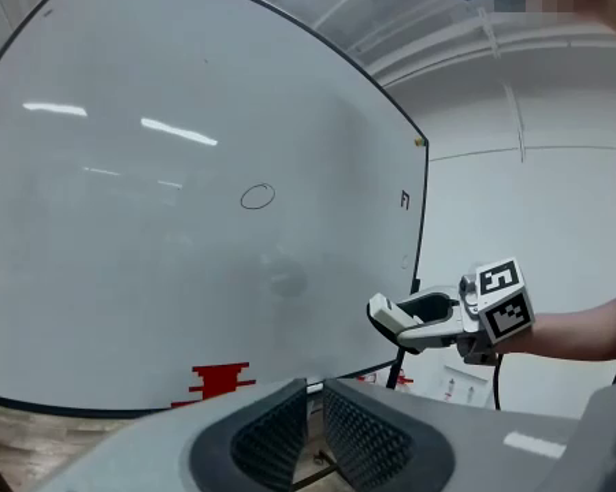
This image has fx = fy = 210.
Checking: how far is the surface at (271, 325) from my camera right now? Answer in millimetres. Approximately 405 millimetres.
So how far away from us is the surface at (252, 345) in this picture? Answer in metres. Approximately 0.378 metres.
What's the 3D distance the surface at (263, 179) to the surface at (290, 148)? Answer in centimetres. That's roughly 10.1 centimetres.
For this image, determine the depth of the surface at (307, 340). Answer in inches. 18.0 inches, roughly.
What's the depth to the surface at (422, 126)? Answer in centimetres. 172.5 centimetres or so.
